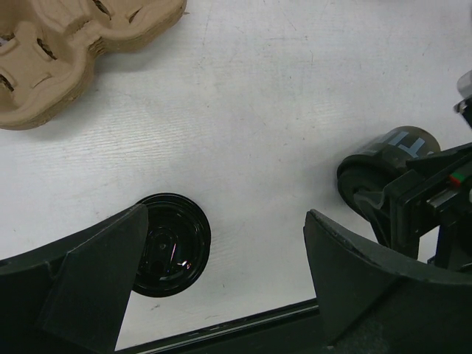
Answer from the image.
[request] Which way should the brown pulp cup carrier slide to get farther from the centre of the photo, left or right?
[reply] left
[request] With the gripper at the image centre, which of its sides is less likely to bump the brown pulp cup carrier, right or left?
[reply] right
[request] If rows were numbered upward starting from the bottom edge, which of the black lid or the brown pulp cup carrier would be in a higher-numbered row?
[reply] the brown pulp cup carrier
